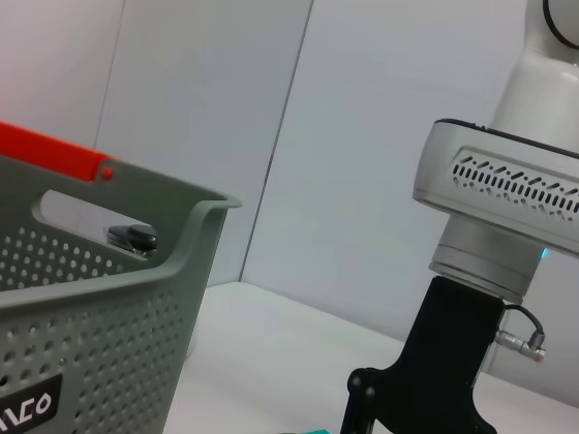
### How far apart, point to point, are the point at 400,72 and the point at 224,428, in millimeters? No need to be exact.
Approximately 593 millimeters.

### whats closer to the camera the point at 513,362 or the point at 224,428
The point at 224,428.

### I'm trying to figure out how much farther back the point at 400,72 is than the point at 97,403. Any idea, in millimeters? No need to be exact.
Approximately 608 millimeters.

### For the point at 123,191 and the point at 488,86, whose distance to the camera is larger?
The point at 488,86.

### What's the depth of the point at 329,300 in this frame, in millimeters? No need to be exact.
Approximately 958 millimeters.

